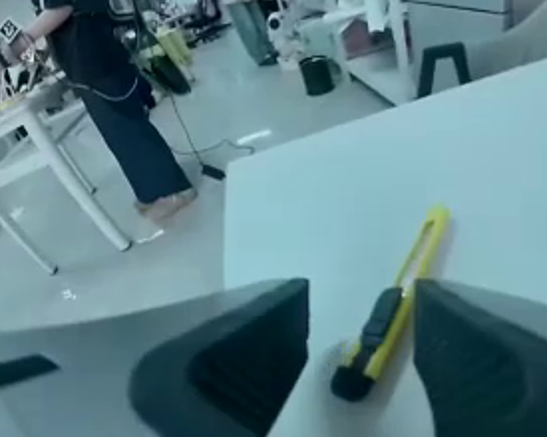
- Pixel (406,92) closer than pixel (209,58)?
- yes
- Estimate depth: pixel (231,247).
- approximately 0.19 m
- which of pixel (215,122) and pixel (353,44) does the camera see from farther away
- pixel (215,122)
- Pixel (353,44) is how far from pixel (215,122)?
- approximately 1.25 m
- Which object has the greater depth, pixel (540,169) or pixel (283,72)?
- pixel (283,72)
